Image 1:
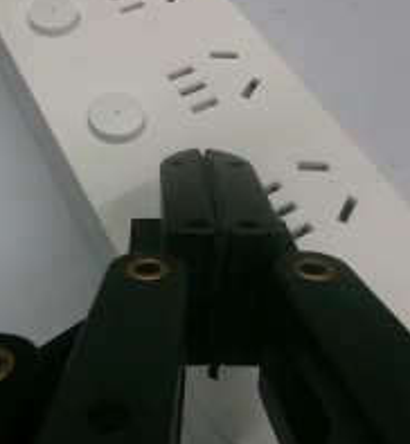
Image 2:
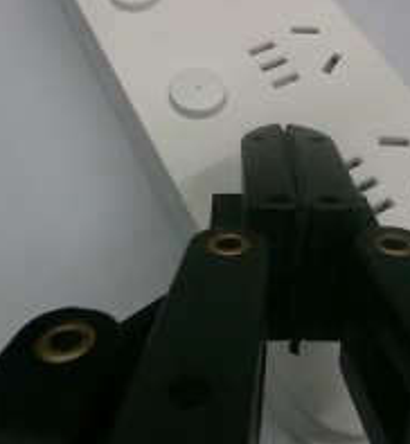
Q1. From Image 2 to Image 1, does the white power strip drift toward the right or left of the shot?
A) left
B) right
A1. A) left

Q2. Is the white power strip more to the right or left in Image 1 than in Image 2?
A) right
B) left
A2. B) left

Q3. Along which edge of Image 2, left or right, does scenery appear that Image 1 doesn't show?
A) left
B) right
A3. A) left

